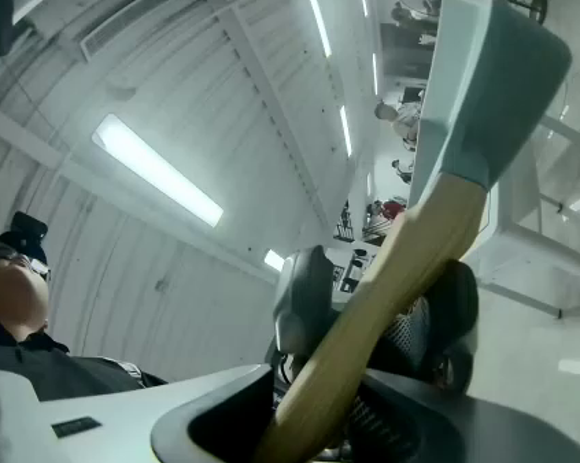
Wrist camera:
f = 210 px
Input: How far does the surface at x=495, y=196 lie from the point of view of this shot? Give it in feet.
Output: roughly 1.4 feet
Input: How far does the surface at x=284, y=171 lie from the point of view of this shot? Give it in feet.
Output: roughly 11.1 feet
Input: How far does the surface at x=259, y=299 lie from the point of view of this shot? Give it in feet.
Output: roughly 11.6 feet
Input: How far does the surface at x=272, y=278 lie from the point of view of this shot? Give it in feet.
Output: roughly 11.3 feet
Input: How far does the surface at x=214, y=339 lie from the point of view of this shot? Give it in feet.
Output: roughly 8.8 feet
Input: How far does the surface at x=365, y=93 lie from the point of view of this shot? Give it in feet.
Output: roughly 16.4 feet
